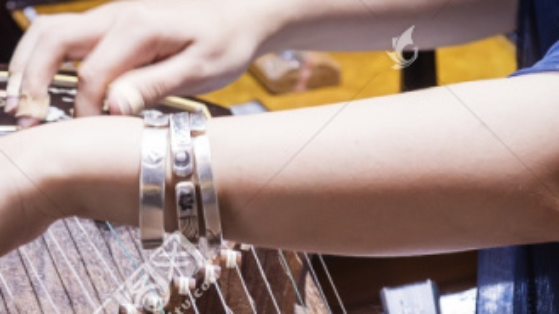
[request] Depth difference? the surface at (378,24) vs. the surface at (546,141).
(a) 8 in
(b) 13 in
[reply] (a) 8 in
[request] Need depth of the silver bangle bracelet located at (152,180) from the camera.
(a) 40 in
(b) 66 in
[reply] (a) 40 in
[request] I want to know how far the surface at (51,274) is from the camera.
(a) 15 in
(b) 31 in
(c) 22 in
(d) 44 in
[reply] (d) 44 in
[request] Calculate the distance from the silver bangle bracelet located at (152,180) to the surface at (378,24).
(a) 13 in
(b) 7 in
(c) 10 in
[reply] (c) 10 in
